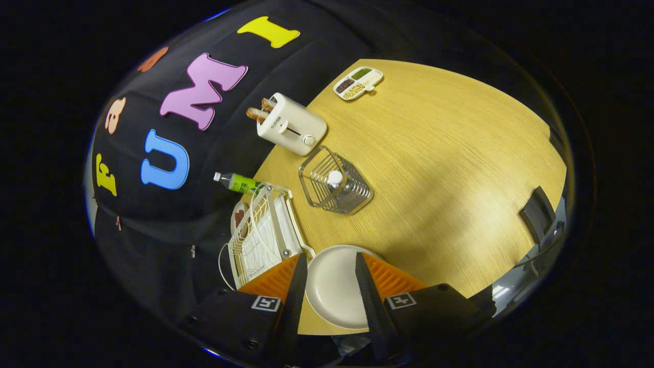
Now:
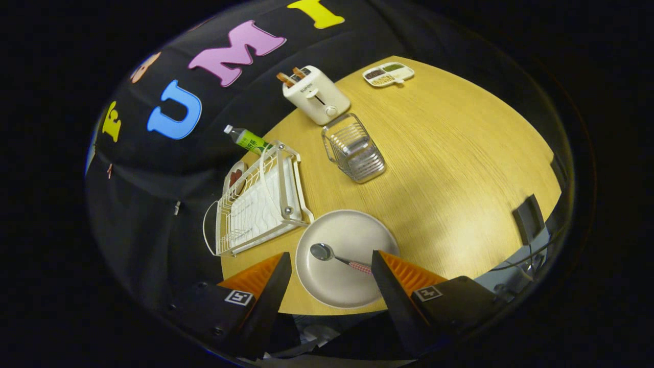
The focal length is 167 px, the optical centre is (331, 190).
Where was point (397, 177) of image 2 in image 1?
[385, 201]
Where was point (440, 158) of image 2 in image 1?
[428, 170]
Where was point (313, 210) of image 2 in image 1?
[313, 245]
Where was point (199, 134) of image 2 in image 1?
[193, 182]
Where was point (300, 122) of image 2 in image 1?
[285, 155]
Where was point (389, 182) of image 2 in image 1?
[379, 207]
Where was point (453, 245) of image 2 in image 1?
[458, 264]
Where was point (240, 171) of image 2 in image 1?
[242, 212]
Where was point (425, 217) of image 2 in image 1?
[424, 241]
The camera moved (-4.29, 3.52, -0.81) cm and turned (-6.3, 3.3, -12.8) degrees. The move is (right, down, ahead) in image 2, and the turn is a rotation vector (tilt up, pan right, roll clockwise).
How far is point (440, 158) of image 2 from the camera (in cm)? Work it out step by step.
Match in image 1: (428, 170)
Lens distortion: too large to triangulate
Depth by eye ≈ 23.4 cm
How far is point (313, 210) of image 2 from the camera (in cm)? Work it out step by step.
Match in image 1: (313, 245)
Lens distortion: too large to triangulate
Depth by eye ≈ 34.8 cm
